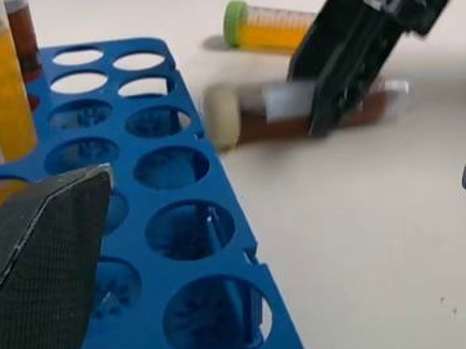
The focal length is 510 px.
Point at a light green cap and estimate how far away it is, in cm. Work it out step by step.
Position in the image: (236, 8)
Edges: (230, 46), (237, 1)
Apparent size = √((237 − 230)² + (46 − 1)²) = 46 px
Real size ≈ 3.6 cm
Depth = focal length × real size / apparent size = 510 × 3.6 / 46 = 39.9 cm
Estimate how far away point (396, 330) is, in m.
0.174
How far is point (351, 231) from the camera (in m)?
0.217
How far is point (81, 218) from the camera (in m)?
0.086
